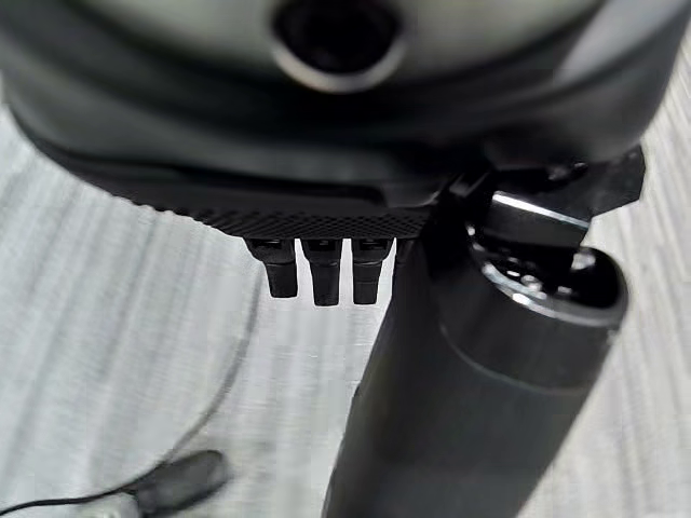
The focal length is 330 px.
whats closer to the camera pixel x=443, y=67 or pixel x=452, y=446 Pixel x=443, y=67
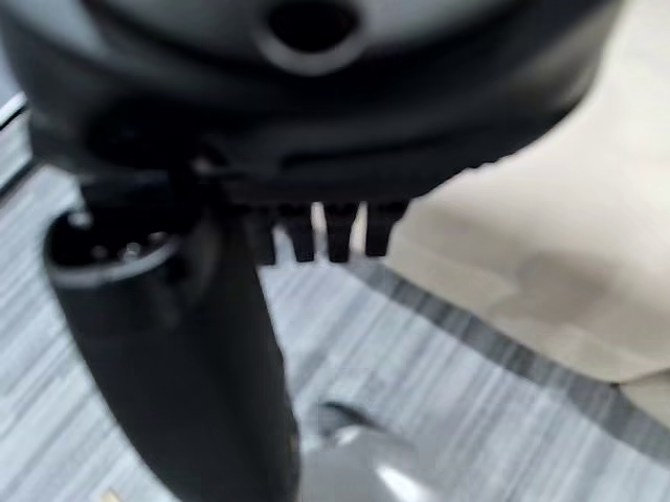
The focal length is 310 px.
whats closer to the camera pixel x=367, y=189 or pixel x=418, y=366 Pixel x=367, y=189
